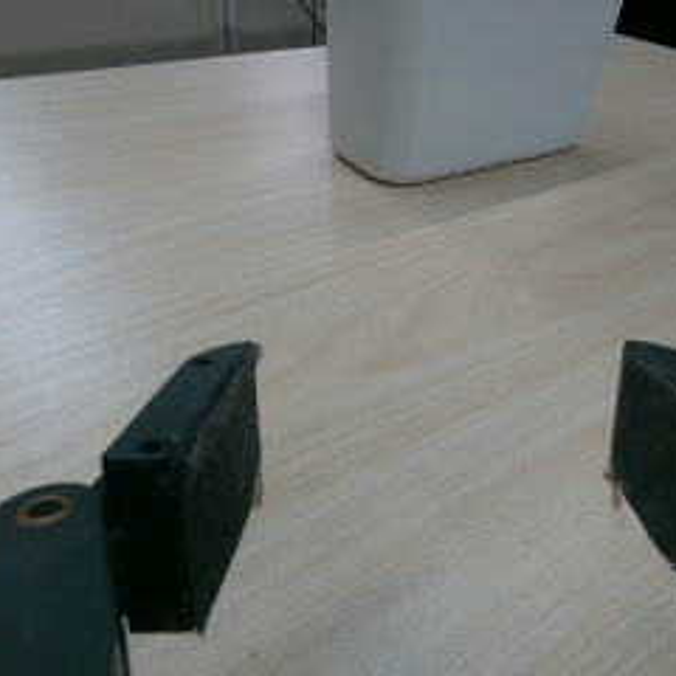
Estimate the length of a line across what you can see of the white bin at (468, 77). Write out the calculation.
Physical size ~ 13.9 cm
Opposite edges: (328, 92), (592, 92)
Size in pixels = 592 - 328 = 264 px
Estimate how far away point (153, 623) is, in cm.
7.1
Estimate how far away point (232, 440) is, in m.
0.085
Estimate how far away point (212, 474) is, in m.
0.077
